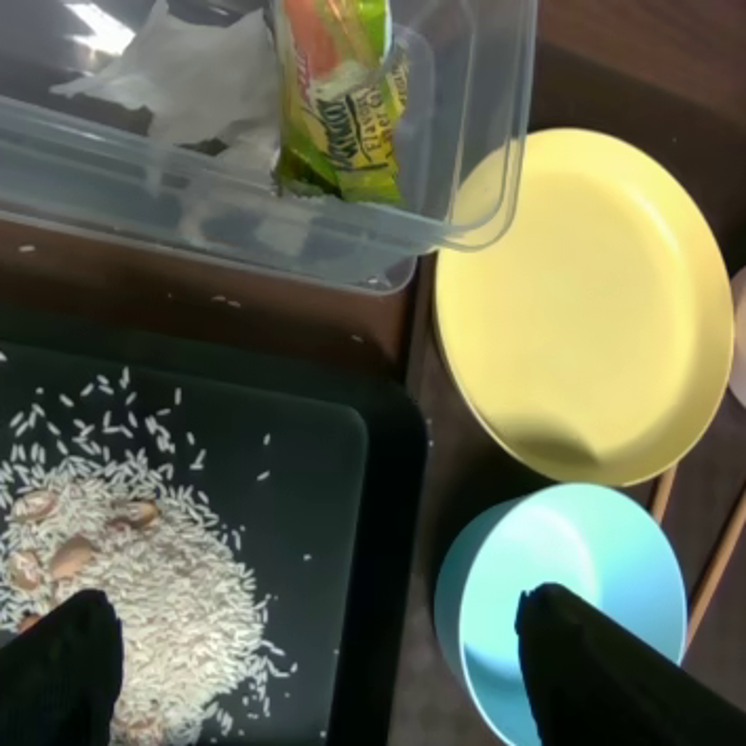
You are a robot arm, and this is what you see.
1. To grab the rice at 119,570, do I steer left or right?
left
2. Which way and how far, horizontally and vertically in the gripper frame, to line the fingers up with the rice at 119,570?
78 mm to the left and 119 mm down
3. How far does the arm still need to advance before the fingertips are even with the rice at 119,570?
145 mm
